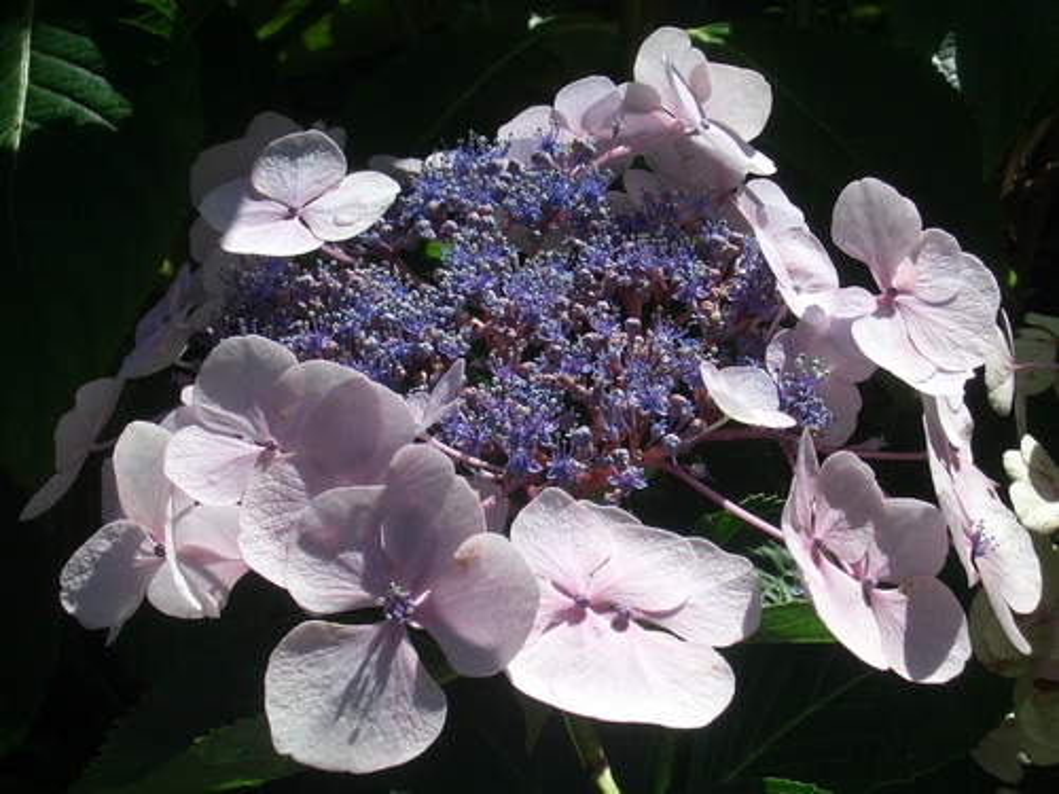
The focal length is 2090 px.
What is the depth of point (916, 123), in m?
0.43
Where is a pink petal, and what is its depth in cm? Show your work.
Position in the image: (623, 674)
Opposite edges: (513, 661), (733, 689)
Apparent size = sqrt((733 - 513)**2 + (689 - 661)**2) = 222 px
Actual size ~ 3.2 cm
Distance = focal length * actual size / apparent size = 2090 * 3.2 / 222 = 30.1 cm
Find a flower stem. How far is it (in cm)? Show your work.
Position in the image: (723, 500)
Opposite edges: (661, 462), (782, 538)
Apparent size = sqrt((782 - 661)**2 + (538 - 462)**2) = 143 px
Actual size ~ 2.3 cm
Distance = focal length * actual size / apparent size = 2090 * 2.3 / 143 = 33.6 cm
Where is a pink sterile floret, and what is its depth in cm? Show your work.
Position in the image: (414, 589)
Opposite edges: (320, 767), (460, 479)
Apparent size = sqrt((460 - 320)**2 + (767 - 479)**2) = 320 px
Actual size ~ 4.7 cm
Distance = focal length * actual size / apparent size = 2090 * 4.7 / 320 = 30.7 cm
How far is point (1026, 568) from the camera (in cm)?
34.7
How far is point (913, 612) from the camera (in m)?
0.33
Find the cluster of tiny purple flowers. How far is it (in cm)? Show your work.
Position in the image: (532, 310)
Opposite edges: (223, 276), (812, 382)
Apparent size = sqrt((812 - 223)**2 + (382 - 276)**2) = 598 px
Actual size ~ 10.1 cm
Distance = focal length * actual size / apparent size = 2090 * 10.1 / 598 = 35.3 cm
